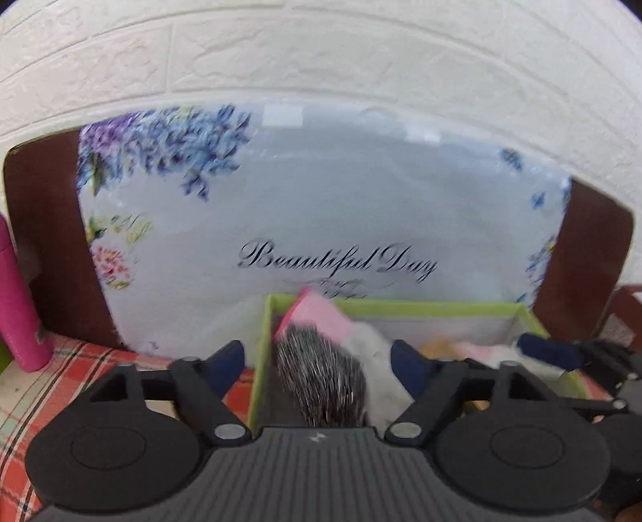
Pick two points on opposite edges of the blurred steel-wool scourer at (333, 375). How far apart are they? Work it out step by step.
True size: about 5.8 cm
Edge pixels: (279, 377), (364, 375)
Size in pixels = sqrt((364 - 279)^2 + (377 - 375)^2) = 85 px
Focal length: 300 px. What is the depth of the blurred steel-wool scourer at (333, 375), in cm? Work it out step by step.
Depth = focal length * true size / size in pixels = 300 * 5.8 / 85 = 20.5 cm
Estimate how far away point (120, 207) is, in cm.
21.0
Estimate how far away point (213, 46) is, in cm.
17.6
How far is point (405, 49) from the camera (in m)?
0.18
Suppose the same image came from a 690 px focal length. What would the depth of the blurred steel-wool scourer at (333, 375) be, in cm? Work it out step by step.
Depth = focal length * true size / size in pixels = 690 * 5.8 / 85 = 47.1 cm
